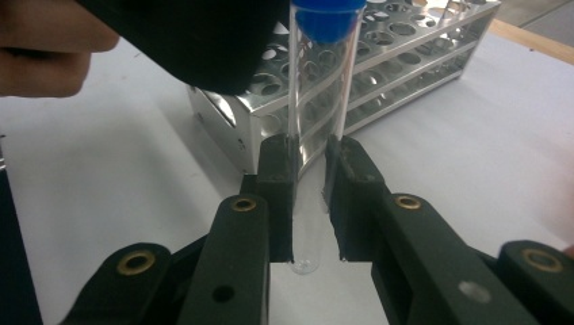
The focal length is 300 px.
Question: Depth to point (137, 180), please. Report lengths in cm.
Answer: 20.8 centimeters from the camera.

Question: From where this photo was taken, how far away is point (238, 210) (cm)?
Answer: 6.9 centimeters or so.

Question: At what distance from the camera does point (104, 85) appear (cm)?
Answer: Estimated at 27.7 centimeters.

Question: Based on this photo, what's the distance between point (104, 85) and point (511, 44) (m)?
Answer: The distance is about 0.447 meters.

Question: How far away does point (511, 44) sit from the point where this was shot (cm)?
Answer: Approximately 34.4 centimeters.

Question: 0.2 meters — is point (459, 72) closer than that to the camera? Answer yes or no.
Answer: no

